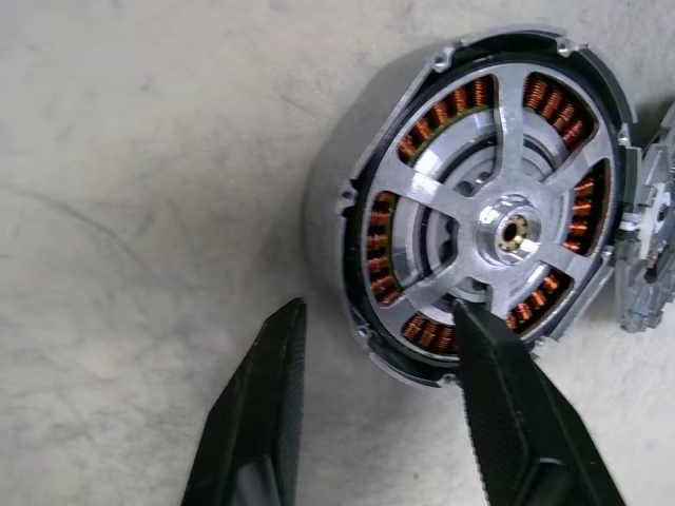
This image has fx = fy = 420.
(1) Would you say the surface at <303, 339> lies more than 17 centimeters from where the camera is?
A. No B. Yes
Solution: A
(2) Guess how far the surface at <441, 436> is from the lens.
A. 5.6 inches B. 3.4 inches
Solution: A
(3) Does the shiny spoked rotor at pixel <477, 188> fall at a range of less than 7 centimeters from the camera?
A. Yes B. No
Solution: B
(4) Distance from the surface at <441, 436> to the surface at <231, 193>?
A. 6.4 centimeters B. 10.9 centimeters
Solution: B
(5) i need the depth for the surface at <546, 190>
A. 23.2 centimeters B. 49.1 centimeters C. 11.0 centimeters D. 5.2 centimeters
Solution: C
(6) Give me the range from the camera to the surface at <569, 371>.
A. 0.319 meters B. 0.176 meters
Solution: B
